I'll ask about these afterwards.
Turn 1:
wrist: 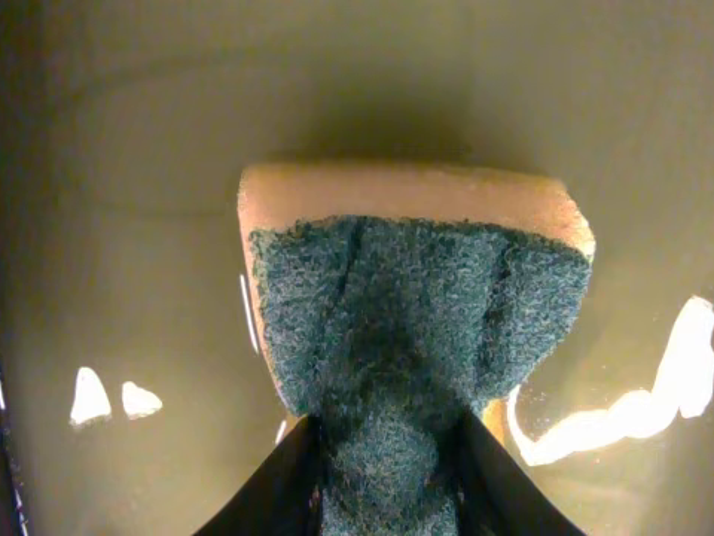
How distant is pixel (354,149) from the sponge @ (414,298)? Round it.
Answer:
Looks like 3 cm.
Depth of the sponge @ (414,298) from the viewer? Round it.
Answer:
The depth is 8 cm.
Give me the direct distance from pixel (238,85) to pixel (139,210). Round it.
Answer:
Approximately 3 cm.
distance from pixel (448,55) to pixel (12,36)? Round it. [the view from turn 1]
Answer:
7 cm or so.
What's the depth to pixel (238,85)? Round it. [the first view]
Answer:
Close to 8 cm.
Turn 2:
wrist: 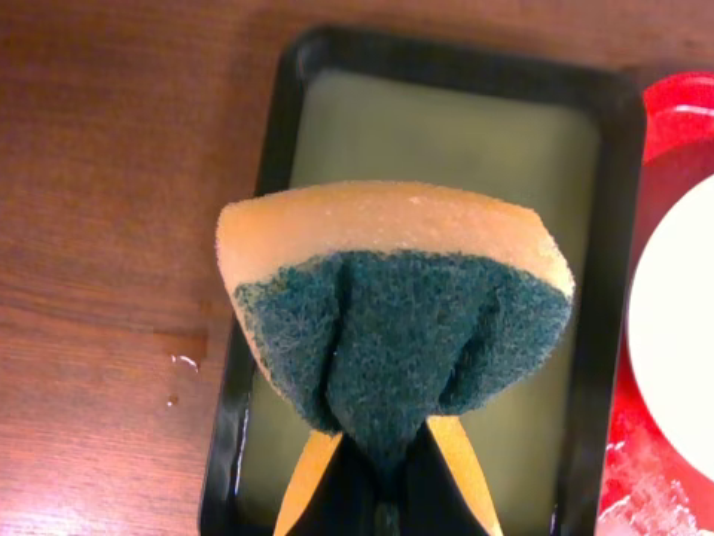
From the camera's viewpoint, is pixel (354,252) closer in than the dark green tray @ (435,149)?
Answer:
Yes.
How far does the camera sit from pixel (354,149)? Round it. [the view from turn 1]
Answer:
It's 9 cm away.
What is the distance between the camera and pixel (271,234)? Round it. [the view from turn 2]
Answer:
Roughly 7 cm from the viewpoint.
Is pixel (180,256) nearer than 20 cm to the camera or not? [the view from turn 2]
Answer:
No.
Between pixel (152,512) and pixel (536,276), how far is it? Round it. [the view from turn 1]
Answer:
Somewhere around 11 cm.
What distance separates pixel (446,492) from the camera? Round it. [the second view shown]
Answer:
6 cm or so.
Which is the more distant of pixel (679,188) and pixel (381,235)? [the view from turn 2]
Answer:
Pixel (679,188) is further away.
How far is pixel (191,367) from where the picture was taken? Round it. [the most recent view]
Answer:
It's about 28 cm away.
